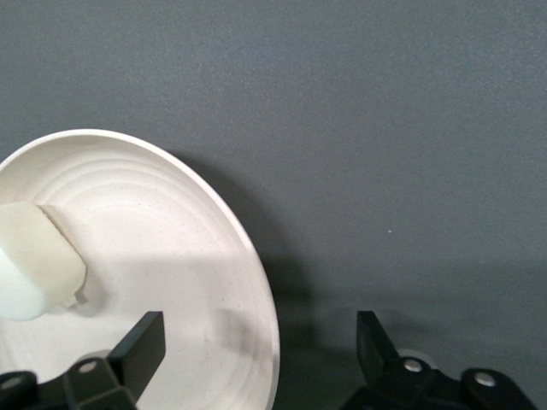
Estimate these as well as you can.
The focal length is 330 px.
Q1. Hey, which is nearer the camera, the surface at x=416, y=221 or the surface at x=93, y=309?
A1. The surface at x=416, y=221.

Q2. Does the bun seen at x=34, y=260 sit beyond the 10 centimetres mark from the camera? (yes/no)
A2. Yes.

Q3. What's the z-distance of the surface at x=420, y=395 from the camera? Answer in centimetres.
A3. 9.2 centimetres.

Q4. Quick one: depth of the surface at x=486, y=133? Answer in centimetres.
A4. 14.2 centimetres.

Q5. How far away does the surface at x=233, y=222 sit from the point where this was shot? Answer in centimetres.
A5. 14.7 centimetres.

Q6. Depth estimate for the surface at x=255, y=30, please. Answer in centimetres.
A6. 16.1 centimetres.

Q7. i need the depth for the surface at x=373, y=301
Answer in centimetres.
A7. 16.0 centimetres.

